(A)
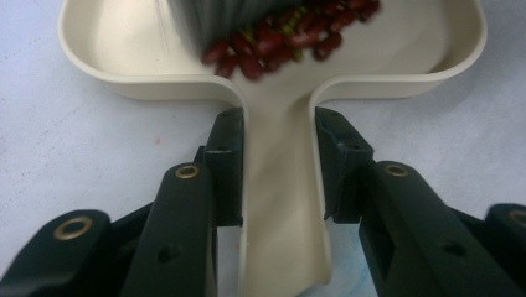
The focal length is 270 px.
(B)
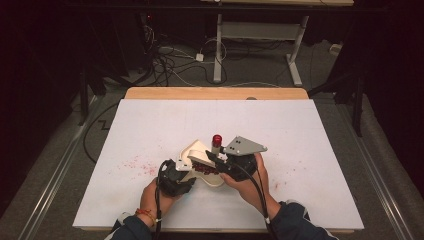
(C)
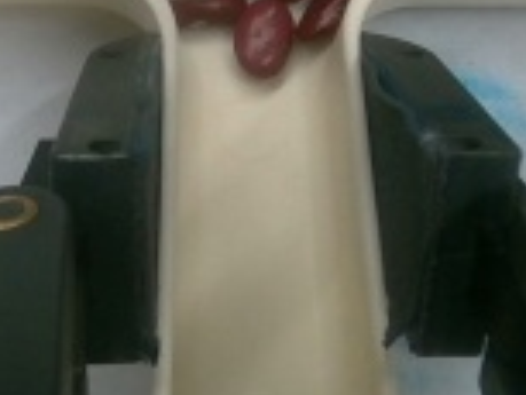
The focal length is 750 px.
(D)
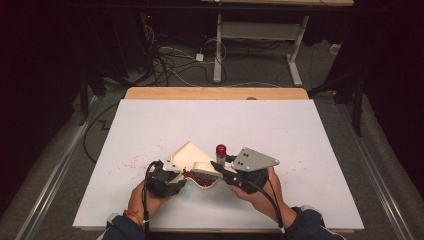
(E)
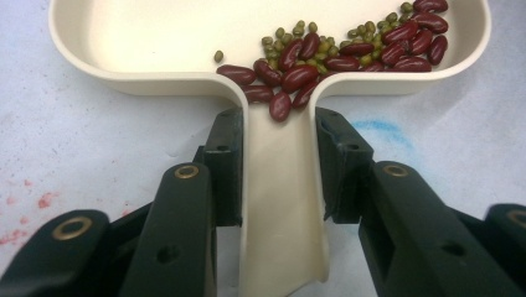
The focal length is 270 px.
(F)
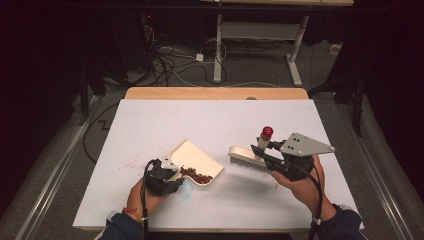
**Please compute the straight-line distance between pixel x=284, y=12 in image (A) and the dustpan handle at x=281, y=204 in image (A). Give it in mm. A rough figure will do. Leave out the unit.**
81

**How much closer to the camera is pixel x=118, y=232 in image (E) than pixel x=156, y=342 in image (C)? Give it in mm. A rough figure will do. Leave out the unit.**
21

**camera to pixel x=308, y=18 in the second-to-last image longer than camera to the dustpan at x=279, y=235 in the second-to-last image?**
Yes.

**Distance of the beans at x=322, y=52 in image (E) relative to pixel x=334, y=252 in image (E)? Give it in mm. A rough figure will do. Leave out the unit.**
78

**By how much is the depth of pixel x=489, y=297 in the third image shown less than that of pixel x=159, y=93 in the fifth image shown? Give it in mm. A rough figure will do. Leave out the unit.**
34

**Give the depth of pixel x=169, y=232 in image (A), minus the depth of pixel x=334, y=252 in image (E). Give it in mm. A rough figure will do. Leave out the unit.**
-61

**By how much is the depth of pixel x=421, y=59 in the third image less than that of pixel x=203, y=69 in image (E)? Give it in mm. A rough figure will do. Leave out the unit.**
29

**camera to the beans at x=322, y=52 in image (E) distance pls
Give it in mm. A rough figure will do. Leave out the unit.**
107

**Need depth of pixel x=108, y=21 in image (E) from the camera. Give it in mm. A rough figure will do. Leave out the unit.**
113

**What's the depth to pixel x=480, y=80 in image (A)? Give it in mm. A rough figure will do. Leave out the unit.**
124

